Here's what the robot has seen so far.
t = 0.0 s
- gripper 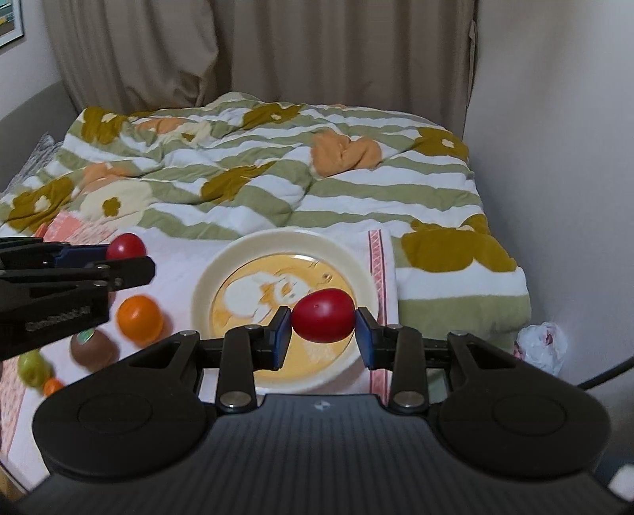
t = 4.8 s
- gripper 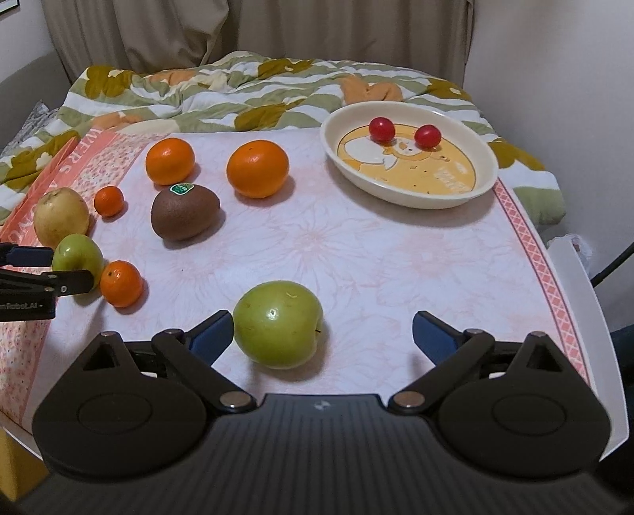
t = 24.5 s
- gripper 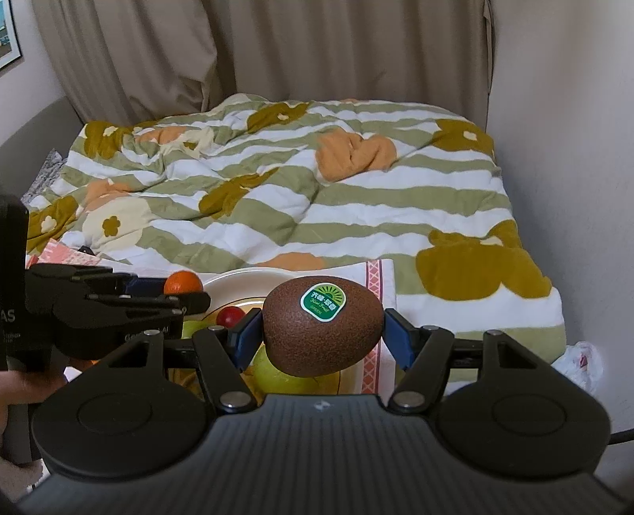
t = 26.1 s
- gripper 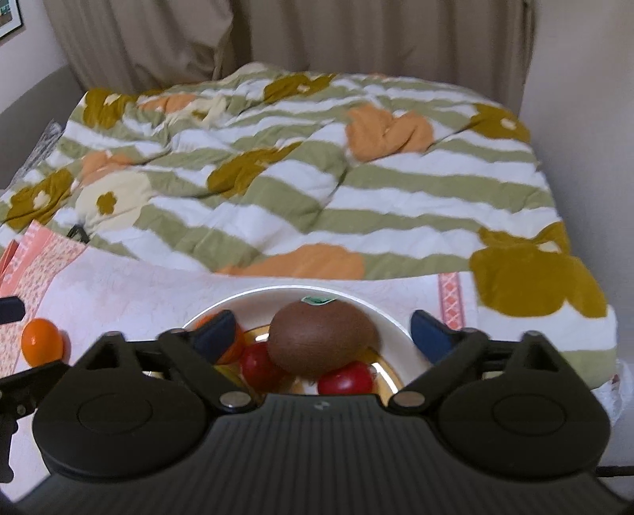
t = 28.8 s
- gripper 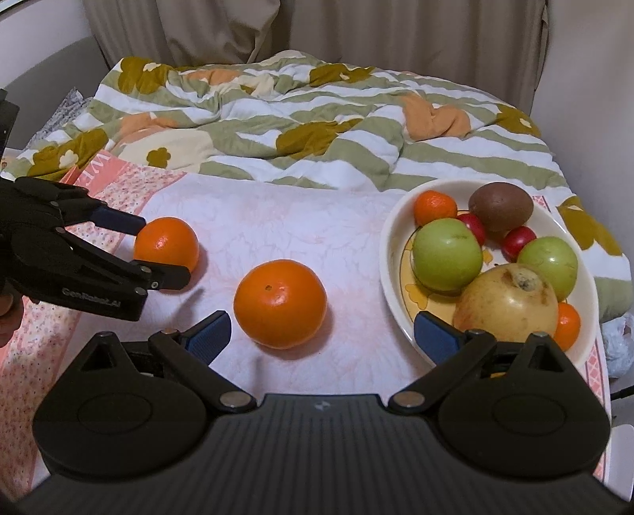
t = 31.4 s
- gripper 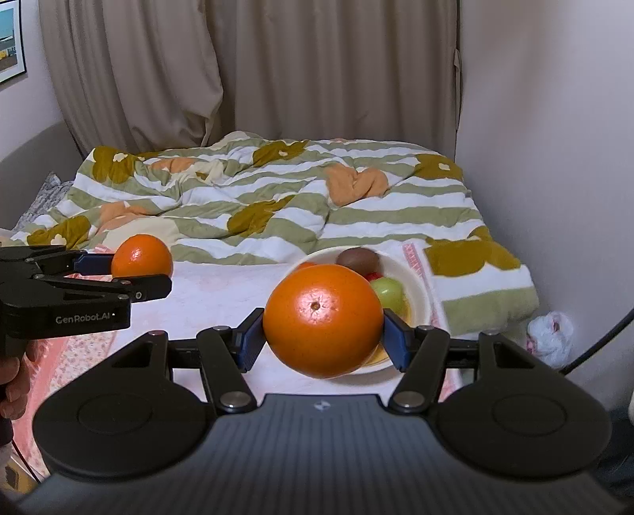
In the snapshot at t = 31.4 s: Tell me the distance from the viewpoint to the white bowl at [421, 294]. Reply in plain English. 36.9 centimetres.
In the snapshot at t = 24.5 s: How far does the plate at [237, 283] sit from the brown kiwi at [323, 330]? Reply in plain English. 19.7 centimetres
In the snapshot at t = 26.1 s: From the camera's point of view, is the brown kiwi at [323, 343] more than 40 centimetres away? Nope
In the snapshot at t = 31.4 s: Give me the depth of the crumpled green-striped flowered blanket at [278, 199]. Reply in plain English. It's about 93.7 centimetres away.
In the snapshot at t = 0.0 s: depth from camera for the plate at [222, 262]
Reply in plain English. About 33.9 centimetres from the camera.
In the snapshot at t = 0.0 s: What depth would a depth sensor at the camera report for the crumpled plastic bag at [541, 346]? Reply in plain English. Estimated at 51.8 centimetres.
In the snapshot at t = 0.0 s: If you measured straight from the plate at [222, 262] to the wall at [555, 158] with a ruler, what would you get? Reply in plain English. It comes to 77.6 centimetres.
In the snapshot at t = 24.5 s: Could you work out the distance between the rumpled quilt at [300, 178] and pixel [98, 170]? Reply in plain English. The distance is about 83.7 centimetres.
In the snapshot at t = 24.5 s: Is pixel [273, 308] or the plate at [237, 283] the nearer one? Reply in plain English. That's pixel [273, 308].
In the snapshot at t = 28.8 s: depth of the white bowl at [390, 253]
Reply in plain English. Looks like 20.9 centimetres.
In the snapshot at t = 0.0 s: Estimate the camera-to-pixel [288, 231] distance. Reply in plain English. Roughly 36.3 centimetres from the viewpoint.
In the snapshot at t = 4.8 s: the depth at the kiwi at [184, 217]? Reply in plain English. Depth: 22.6 centimetres.
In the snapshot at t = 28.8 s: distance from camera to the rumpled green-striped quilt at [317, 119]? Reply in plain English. I'd estimate 74.1 centimetres.
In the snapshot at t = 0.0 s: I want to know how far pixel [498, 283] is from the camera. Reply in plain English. About 43.9 centimetres.
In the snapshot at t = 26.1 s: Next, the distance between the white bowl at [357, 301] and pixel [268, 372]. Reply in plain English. It comes to 7.2 centimetres.
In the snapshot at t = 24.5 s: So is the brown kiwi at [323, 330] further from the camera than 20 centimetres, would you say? Nope
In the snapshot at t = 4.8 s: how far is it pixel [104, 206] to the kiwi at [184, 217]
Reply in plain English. ~12.0 centimetres
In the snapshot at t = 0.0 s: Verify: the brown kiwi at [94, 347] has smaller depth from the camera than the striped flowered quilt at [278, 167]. Yep
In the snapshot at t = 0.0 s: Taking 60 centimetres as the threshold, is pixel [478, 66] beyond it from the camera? Yep
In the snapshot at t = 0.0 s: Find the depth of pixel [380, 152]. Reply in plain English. Somewhere near 85.6 centimetres.
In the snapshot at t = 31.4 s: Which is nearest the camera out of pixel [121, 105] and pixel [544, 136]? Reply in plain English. Pixel [544, 136] is in front.
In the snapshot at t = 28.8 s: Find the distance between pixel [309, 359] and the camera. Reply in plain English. Its depth is about 18.9 centimetres.
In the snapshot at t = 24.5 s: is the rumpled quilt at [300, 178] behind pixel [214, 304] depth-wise Yep
